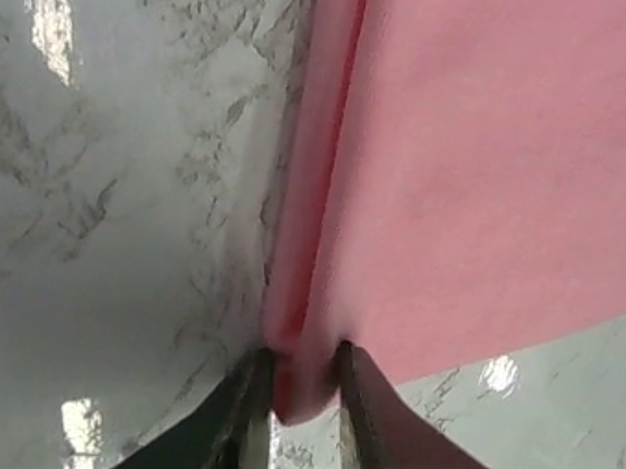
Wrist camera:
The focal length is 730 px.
### Checking: how far is point (x=183, y=307) from my camera right now? Use inches. Spell it out.
five inches

### Tell me how far into the scene point (x=388, y=56) sits, measured from the camera. Use inches. Spell it out.
five inches

### Checking: how far is point (x=100, y=161) from point (x=2, y=455)? Use inches. Spell it out.
two inches

### distance from camera to point (x=200, y=47)? Use inches. Spell it out.
four inches

